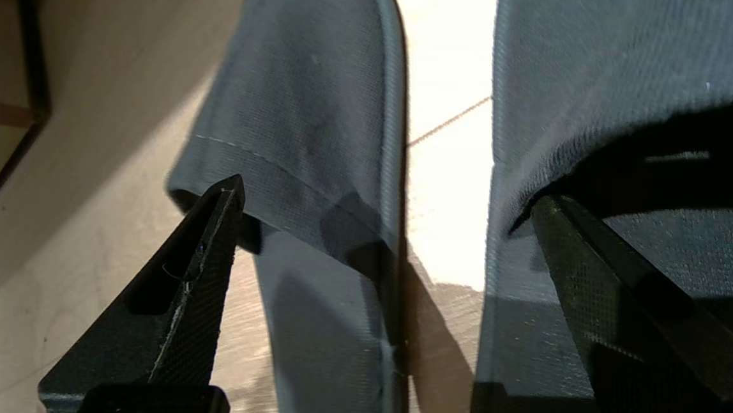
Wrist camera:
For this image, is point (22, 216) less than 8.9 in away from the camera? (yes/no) No
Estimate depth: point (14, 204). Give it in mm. Roughly 521 mm
